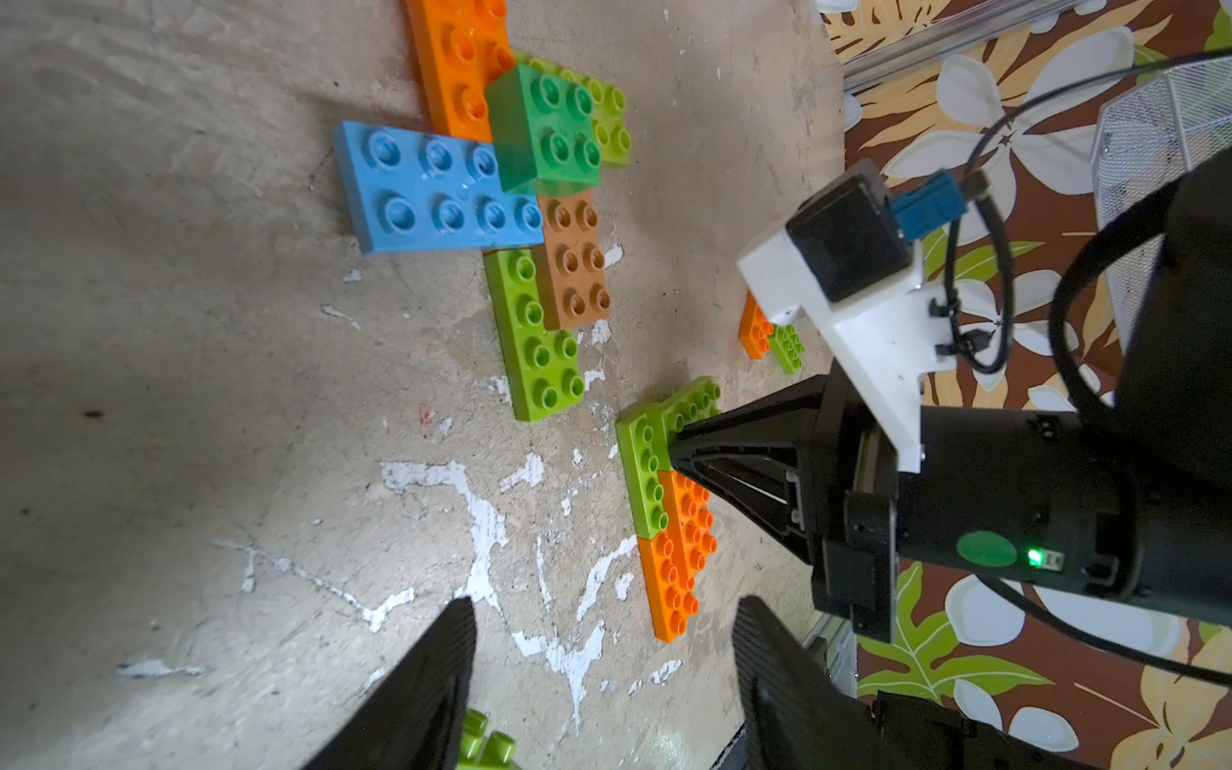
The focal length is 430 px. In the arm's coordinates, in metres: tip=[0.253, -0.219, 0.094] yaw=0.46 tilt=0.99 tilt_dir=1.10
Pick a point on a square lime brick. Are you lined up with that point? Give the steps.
Square lime brick: at (541, 354)
Going straight down, the gripper lands at: (424, 544)
Gap right in the image: about 0.040 m
Gap up in the image: about 0.064 m
Image right, in the arm's axes = (cos(yaw), sin(yaw)) = (cos(0.46), sin(0.46)) = (0.896, 0.444)
Image up, in the arm's axes = (-sin(yaw), cos(yaw)) = (-0.444, 0.896)
Move = gap right * image right + gap up * image up = 0.040 * (0.896, 0.444) + 0.064 * (-0.444, 0.896) = (0.007, 0.075) m
Target = tip + move = (0.253, -0.219) + (0.007, 0.075) = (0.260, -0.144) m
Length of the move = sqrt(0.007^2 + 0.075^2) = 0.075 m
Lined up (within 0.02 m)? 0.075 >= 0.02, so no
